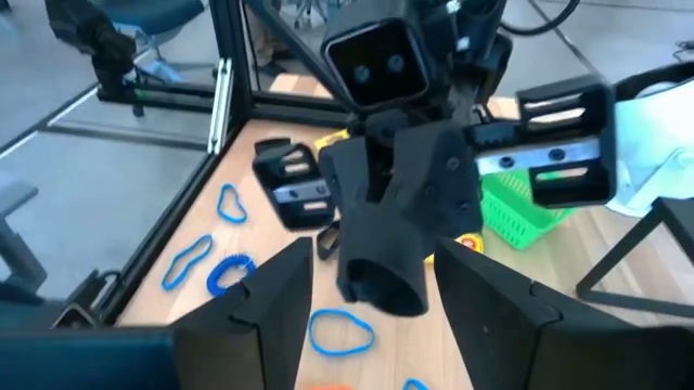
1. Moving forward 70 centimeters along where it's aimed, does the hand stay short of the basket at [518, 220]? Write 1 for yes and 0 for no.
0
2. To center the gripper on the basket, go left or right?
right
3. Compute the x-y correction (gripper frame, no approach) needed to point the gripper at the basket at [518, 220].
right: 19.3 centimeters, down: 12.0 centimeters
